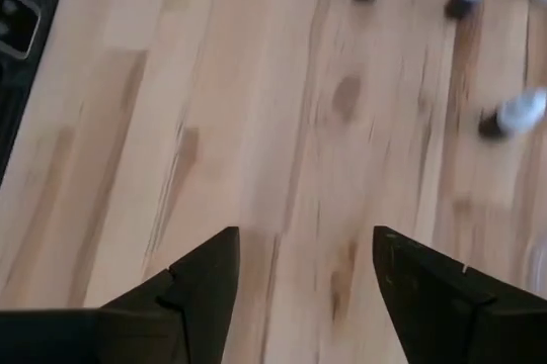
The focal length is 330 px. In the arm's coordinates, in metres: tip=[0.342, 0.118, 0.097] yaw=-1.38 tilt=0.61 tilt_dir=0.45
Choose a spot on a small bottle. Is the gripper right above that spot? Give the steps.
Small bottle: pixel (520, 112)
Spot straight below the gripper: (327, 250)
Gap right in the picture ≈ 0.106 m
Gap up in the picture ≈ 0.071 m
Picture right, in the arm's axes = (cos(yaw), sin(yaw)) = (cos(-1.38), sin(-1.38)) = (0.190, -0.982)
Picture up, in the arm's axes = (-sin(yaw), cos(yaw)) = (0.982, 0.190)
Move = gap right × picture right + gap up × picture up = 0.106 × (0.190, -0.982) + 0.071 × (0.982, 0.190) = (0.090, -0.091) m
Goal = tip + move = (0.342, 0.118) + (0.090, -0.091) = (0.432, 0.027) m
Length of the move = √(0.090² + (-0.091)²) = 0.128 m
Lined up (within 0.02 m)? 0.128 ≥ 0.02, so no
